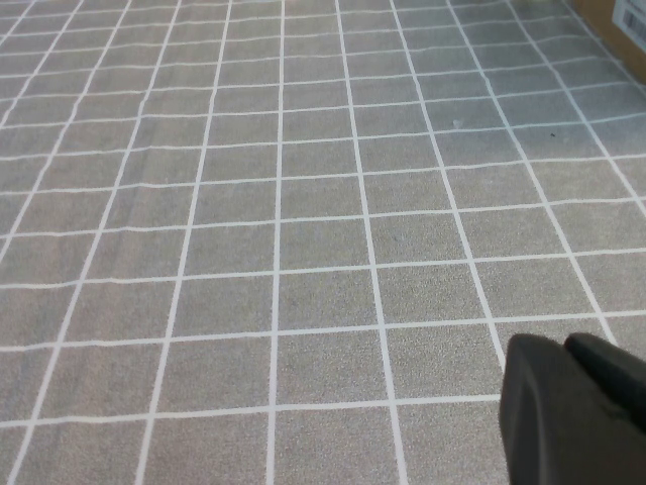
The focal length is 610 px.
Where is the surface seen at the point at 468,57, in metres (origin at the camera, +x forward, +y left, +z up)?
(0.428, -0.103, 0.138)

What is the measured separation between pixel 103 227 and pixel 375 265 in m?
0.144

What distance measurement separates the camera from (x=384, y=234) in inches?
12.13

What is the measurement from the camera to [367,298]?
0.914 ft

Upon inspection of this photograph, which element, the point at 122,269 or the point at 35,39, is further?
the point at 35,39

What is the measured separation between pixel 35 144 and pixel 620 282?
337mm

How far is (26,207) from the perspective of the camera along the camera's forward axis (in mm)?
337

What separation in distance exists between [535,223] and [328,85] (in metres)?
0.175

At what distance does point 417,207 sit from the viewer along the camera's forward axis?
0.322 metres

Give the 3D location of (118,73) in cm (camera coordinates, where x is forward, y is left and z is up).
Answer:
(44.3, 14.4, 13.1)

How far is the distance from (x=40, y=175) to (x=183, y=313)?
148 millimetres

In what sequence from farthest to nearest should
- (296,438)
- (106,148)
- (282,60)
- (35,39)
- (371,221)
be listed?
1. (35,39)
2. (282,60)
3. (106,148)
4. (371,221)
5. (296,438)

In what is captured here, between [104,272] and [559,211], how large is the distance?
23.0cm

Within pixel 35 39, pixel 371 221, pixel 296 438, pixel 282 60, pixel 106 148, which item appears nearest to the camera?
pixel 296 438

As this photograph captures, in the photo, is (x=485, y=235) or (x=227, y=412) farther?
(x=485, y=235)

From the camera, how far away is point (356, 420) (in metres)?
0.234

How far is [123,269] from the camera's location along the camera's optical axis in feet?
0.981

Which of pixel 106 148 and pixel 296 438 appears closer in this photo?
pixel 296 438

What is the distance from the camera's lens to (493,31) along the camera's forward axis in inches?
17.82

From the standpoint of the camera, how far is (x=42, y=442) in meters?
0.233

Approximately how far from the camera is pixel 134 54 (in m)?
0.464

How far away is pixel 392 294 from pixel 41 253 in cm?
17.6

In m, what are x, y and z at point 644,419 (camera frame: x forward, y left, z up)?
(0.080, -0.042, -0.021)
